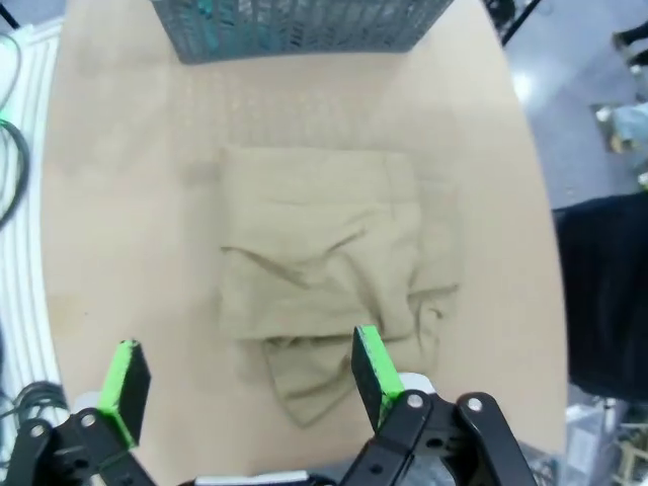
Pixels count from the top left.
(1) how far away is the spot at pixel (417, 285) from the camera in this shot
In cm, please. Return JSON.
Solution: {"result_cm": 32.3}
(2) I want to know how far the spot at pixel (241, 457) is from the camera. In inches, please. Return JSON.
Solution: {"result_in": 13.2}
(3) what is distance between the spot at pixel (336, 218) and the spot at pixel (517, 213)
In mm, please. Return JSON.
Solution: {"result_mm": 242}
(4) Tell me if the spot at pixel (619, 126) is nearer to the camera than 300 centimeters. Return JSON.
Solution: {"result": true}
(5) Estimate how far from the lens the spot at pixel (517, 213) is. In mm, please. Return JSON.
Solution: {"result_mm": 398}
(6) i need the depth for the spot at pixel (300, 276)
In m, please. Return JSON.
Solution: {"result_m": 0.301}
